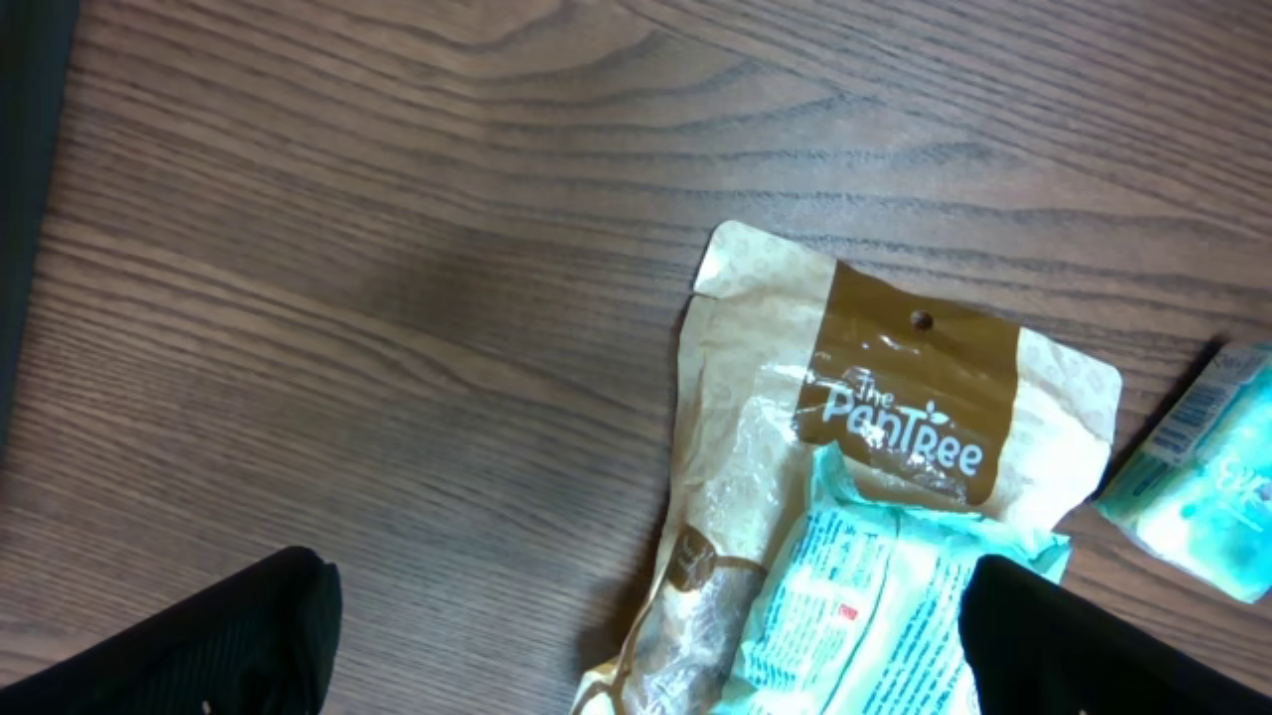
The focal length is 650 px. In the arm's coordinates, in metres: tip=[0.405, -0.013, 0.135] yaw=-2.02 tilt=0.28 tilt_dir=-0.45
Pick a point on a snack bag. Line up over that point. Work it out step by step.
Snack bag: pixel (960, 408)
Spot straight below the gripper: (635, 385)
Gap right in the image ≈ 0.106 m
Gap up in the image ≈ -0.001 m
Image right, in the arm's axes = (cos(yaw), sin(yaw)) = (cos(-2.02), sin(-2.02)) = (-0.434, -0.901)
Image up, in the arm's axes = (-sin(yaw), cos(yaw)) = (0.901, -0.434)
Move = gap right · image right + gap up · image up = 0.106 · (-0.434, -0.901) + (-0.001) · (0.901, -0.434) = (-0.047, -0.095) m
Goal = tip + move = (0.405, -0.013) + (-0.047, -0.095) = (0.358, -0.108) m
Distance to move = √((-0.047)² + (-0.095)²) = 0.106 m
Lined up to begin with (within 0.02 m)? 0.106 ≥ 0.02, so no
